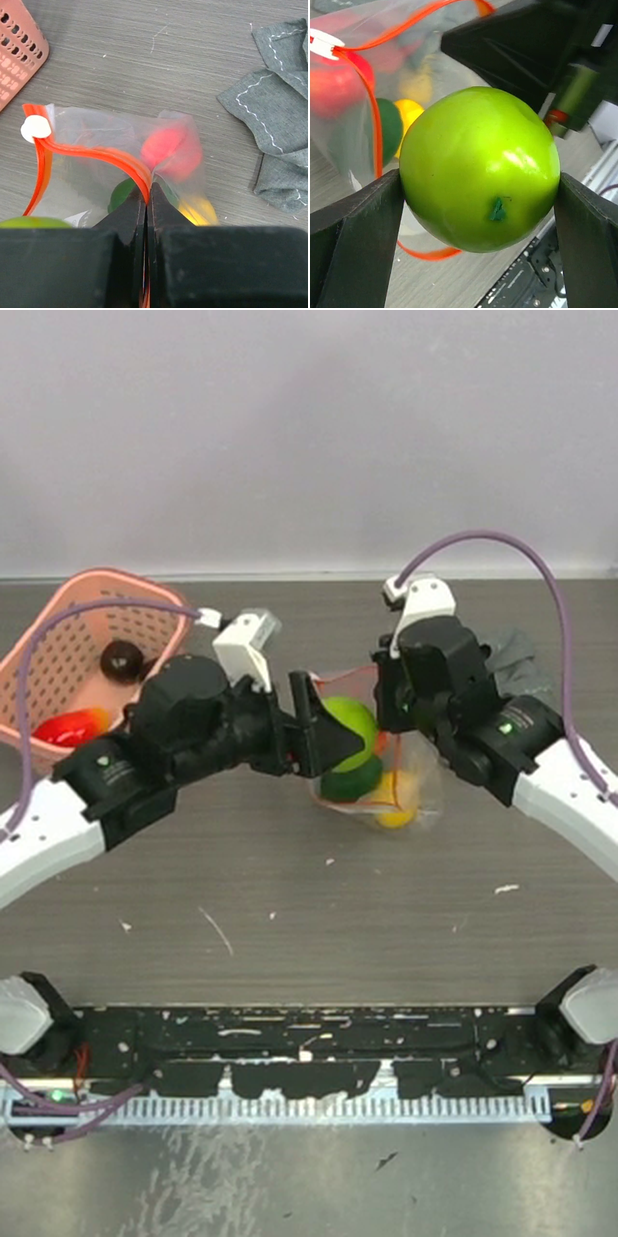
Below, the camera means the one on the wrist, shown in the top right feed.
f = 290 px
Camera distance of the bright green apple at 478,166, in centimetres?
11.2 cm

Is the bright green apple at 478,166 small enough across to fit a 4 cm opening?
no

